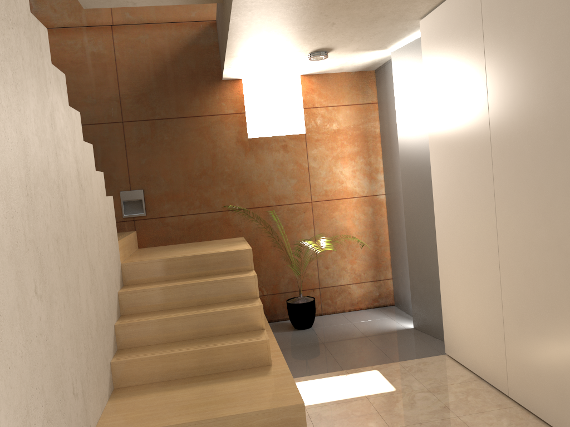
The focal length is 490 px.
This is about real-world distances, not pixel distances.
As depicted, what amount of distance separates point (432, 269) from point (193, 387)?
218cm

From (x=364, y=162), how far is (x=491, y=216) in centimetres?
240

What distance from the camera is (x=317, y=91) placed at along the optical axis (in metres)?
5.11

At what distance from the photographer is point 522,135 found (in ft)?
8.41

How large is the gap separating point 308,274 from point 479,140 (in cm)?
264

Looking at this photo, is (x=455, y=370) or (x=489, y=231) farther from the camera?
(x=455, y=370)

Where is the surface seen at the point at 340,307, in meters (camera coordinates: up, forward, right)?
(-1.00, 5.26, 0.59)

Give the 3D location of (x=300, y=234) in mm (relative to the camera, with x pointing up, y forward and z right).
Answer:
(-224, 5156, 166)

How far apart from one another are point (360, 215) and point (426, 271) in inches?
46.7

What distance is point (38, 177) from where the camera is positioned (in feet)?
7.27

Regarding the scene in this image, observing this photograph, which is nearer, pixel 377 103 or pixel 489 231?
pixel 489 231

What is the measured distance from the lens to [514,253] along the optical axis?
2746mm

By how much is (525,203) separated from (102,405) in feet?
8.65

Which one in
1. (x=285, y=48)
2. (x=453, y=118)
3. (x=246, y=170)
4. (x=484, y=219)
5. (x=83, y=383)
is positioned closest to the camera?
(x=83, y=383)

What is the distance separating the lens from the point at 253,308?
360 cm

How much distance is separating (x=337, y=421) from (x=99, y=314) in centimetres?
158

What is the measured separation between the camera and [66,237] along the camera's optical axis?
100 inches

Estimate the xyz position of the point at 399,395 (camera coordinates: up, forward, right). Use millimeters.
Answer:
(-1156, 3130, 725)

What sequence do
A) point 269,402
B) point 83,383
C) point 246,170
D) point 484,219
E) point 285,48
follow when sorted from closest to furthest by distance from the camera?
1. point 83,383
2. point 269,402
3. point 484,219
4. point 285,48
5. point 246,170

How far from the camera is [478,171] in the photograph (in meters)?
3.02

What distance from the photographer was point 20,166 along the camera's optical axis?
2016 millimetres

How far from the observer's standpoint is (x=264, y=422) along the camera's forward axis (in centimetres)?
273

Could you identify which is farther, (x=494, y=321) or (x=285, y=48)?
(x=285, y=48)
